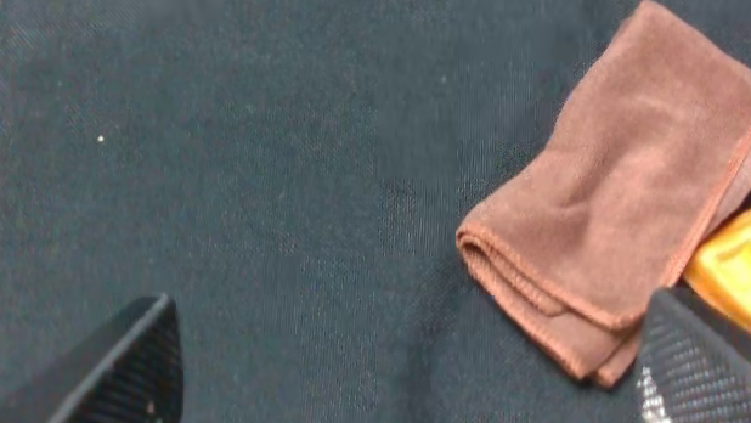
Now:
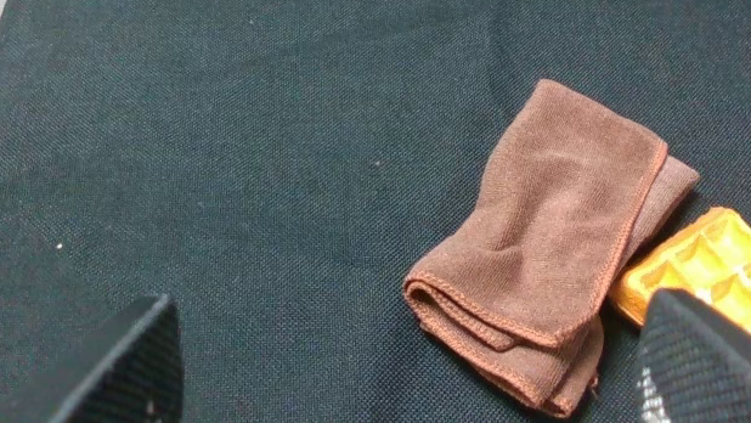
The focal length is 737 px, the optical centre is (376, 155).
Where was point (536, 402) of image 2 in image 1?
[580, 375]
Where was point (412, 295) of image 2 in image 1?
[464, 246]
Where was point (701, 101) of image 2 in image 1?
out of view
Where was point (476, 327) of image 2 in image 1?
[529, 290]
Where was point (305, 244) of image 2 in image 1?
[356, 165]
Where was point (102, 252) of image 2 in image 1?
[145, 149]
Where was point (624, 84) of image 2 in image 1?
[739, 9]
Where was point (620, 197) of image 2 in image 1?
[711, 162]
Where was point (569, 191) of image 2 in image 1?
[655, 148]
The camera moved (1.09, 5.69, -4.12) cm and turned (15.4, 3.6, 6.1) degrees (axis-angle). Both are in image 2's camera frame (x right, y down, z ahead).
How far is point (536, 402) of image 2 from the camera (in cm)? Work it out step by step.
In image 1: (580, 375)
Lens distortion: small
Corrected for the turn = (580, 375) rotated by (-15.4, -3.6, -6.1) degrees = (588, 585)
Disparity in y = 585 - 402 = 183 px
Pixels from centre = 585 - 155 = 430 px
Depth = (focal length * move down - pixels from centre * move ahead) / disparity = (737 * 5.69 - 430 * (-4.12)) / 183 = (4193.53 - (-1771.6)) / 183 = 5965.13 / 183 = 32.6 cm
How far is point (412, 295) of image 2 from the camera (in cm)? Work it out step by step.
In image 1: (464, 246)
Lens distortion: small
Corrected for the turn = (464, 246) rotated by (-15.4, -3.6, -6.1) degrees = (443, 449)
Disparity in y = 449 - 295 = 154 px
Pixels from centre = 449 - 155 = 294 px
Depth = (focal length * move down - pixels from centre * move ahead) / disparity = (737 * 5.69 - 294 * (-4.12)) / 154 = (4193.53 - (-1211.28)) / 154 = 5404.81 / 154 = 35.1 cm
